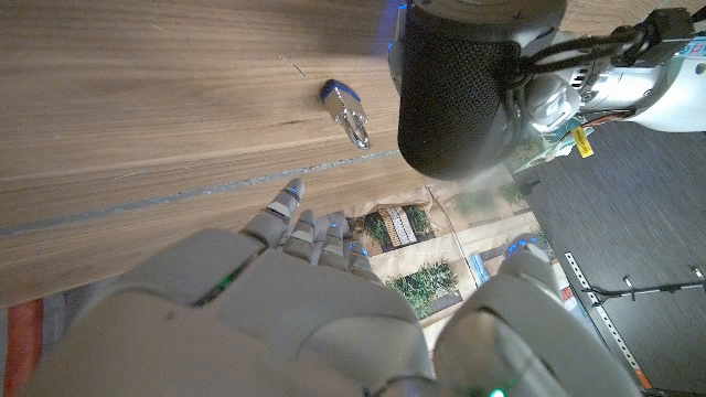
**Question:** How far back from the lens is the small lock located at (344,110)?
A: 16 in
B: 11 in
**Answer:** B: 11 in

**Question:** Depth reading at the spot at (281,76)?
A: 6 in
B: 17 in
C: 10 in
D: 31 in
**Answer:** C: 10 in

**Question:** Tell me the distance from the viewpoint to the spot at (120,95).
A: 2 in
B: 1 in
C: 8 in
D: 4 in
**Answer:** C: 8 in

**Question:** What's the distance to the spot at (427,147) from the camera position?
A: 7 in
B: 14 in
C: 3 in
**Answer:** A: 7 in

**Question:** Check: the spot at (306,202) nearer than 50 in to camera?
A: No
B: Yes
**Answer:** B: Yes

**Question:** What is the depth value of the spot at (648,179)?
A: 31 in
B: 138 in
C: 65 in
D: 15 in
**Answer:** C: 65 in

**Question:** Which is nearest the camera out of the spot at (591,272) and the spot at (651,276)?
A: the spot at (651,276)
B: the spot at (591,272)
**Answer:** A: the spot at (651,276)

